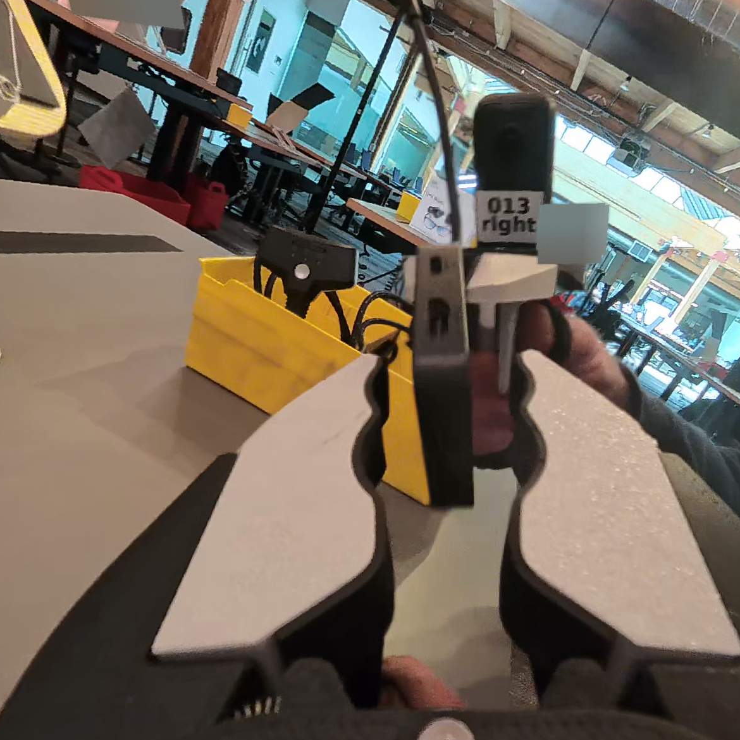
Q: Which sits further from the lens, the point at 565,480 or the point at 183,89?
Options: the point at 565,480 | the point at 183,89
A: the point at 183,89
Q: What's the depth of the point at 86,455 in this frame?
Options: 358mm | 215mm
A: 358mm
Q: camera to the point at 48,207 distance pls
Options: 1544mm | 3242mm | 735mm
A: 735mm
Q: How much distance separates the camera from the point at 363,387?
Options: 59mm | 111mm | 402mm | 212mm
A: 111mm
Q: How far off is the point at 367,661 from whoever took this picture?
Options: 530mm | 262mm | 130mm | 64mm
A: 262mm
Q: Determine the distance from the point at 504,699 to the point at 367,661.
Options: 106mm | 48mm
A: 106mm
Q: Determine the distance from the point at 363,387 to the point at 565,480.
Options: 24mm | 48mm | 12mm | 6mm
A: 48mm
